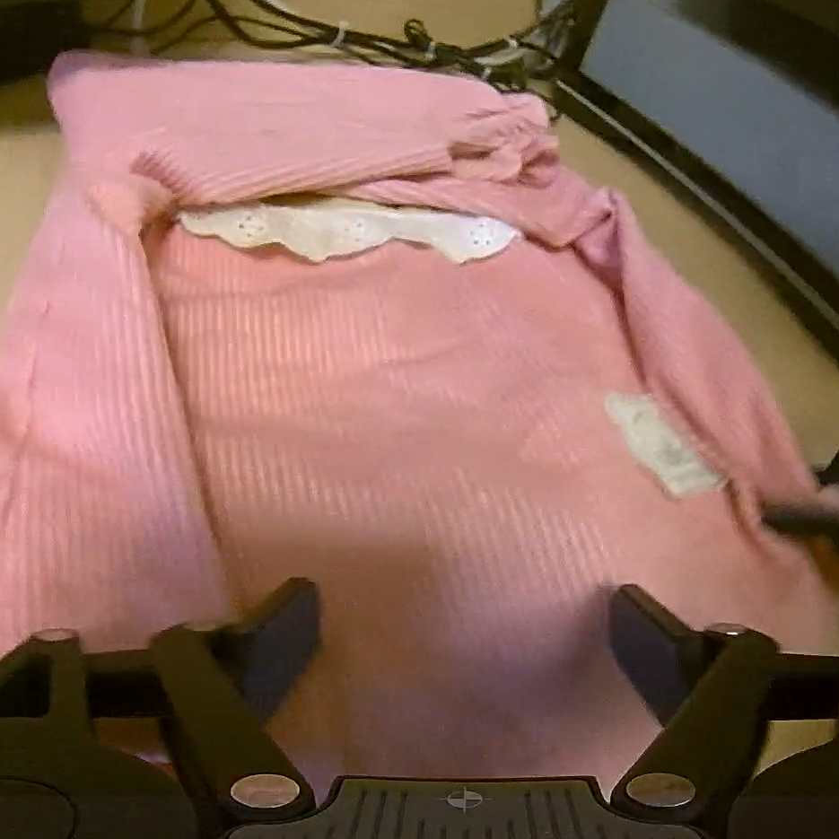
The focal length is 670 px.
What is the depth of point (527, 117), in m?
0.318
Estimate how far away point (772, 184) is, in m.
0.386
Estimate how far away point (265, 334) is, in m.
0.203
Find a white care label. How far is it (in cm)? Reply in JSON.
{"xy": [656, 446], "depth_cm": 22.6}
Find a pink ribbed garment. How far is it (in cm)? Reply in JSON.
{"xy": [133, 507], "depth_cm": 13.5}
